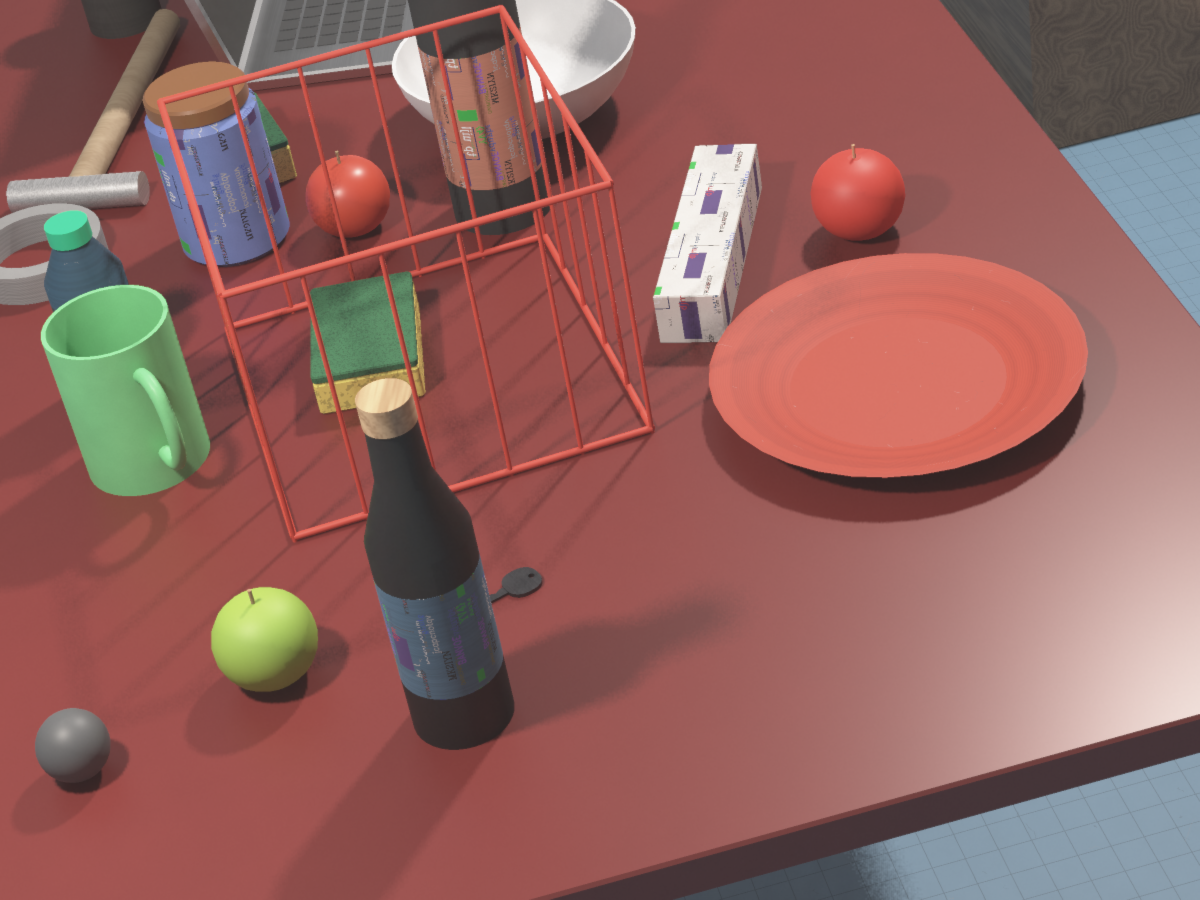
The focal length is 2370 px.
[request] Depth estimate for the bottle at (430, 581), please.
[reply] 1.3 m
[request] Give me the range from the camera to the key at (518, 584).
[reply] 1.5 m
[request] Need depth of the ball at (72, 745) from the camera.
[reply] 1.3 m
